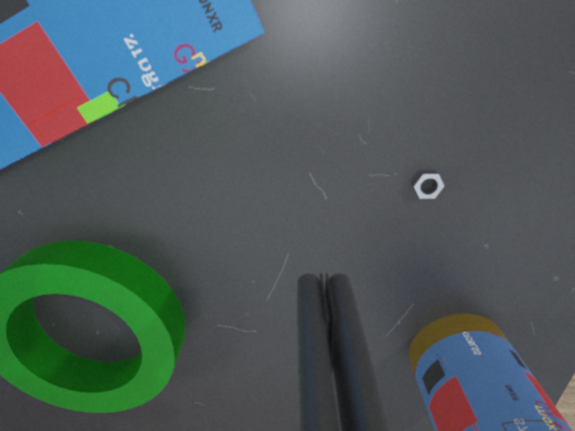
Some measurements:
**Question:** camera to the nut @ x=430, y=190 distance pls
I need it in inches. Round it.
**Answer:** 7 in

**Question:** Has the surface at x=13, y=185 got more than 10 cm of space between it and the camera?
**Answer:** yes

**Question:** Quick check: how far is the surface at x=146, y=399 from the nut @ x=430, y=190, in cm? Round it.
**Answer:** 21 cm

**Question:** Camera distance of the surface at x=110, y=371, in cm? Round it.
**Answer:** 24 cm

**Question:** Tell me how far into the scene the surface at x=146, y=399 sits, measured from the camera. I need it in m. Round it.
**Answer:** 0.22 m

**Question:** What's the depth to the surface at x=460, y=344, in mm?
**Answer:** 202 mm

